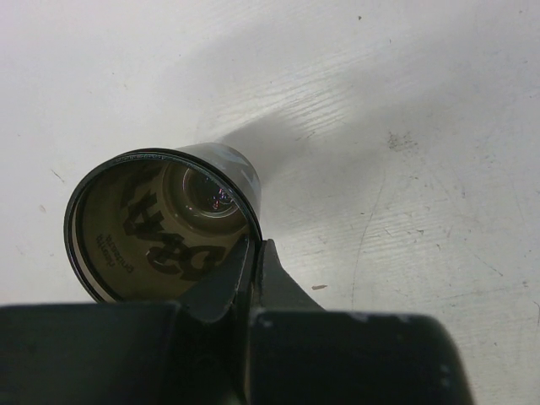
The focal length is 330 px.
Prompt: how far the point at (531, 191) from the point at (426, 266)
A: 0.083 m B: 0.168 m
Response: A: 0.083 m

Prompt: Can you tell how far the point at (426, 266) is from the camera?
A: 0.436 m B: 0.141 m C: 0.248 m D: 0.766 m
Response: C: 0.248 m

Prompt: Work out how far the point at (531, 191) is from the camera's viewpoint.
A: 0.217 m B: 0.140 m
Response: A: 0.217 m

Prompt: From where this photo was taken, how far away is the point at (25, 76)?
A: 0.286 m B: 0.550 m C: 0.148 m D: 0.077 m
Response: A: 0.286 m

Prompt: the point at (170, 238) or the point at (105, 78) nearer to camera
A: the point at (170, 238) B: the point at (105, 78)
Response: A: the point at (170, 238)

